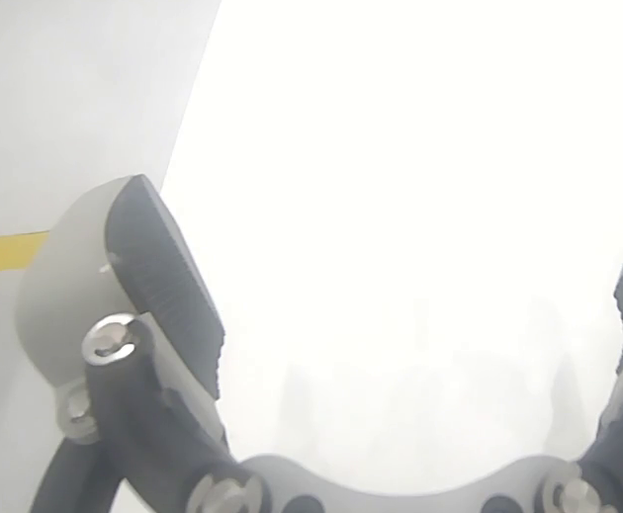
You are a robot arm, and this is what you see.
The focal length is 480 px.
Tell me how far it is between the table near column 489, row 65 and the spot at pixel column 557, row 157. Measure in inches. 3.3
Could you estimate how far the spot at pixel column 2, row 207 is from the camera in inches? 62.1
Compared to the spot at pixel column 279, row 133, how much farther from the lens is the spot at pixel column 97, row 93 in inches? 54.9
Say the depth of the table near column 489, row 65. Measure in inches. 11.0
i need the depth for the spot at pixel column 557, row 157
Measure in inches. 9.2
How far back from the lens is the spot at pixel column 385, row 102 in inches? 11.4
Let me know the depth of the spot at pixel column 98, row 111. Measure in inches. 65.0
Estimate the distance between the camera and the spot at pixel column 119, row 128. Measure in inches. 62.0
